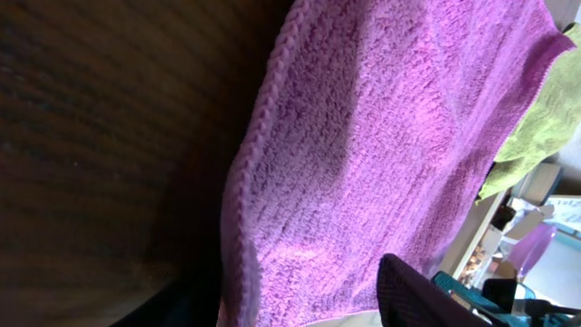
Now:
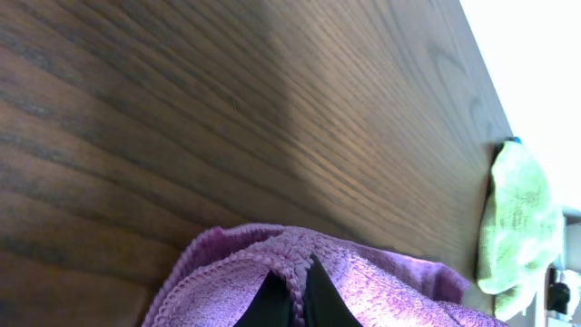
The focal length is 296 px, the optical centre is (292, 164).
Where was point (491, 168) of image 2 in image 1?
hidden
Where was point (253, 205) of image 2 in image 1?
out of view
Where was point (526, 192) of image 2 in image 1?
[568, 80]
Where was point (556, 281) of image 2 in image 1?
[507, 204]
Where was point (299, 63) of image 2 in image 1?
out of view
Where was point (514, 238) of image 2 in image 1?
[543, 114]
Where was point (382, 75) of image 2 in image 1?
out of view
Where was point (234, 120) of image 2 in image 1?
out of view
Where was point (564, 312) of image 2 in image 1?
[501, 227]
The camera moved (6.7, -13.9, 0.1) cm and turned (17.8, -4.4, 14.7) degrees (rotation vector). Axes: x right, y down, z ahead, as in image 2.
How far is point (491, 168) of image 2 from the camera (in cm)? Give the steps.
In image 1: hidden, so can't triangulate
Depth: about 44.5 cm
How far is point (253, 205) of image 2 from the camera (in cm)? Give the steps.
In image 1: out of view, so can't triangulate
Depth: about 13.3 cm
